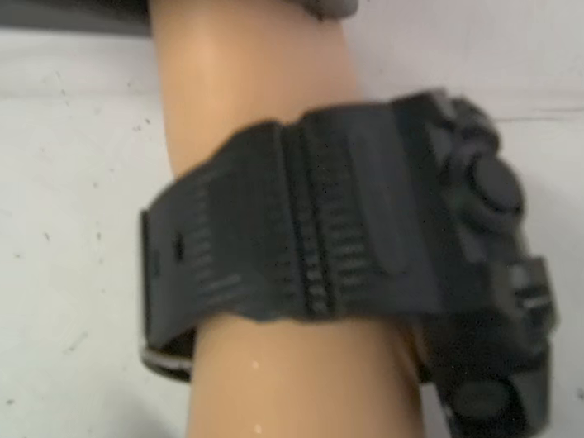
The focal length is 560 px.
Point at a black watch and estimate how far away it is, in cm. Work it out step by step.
Position in the image: (349, 213)
Opposite edges: (142, 273), (545, 269)
Size in the image = √((545 - 142)² + (273 - 269)²) = 403 px
Actual size ≈ 5.9 cm
Depth = focal length × actual size / size in the image = 560 × 5.9 / 403 = 8.2 cm
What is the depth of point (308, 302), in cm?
7.5
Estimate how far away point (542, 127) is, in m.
0.154
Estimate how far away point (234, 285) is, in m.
0.079
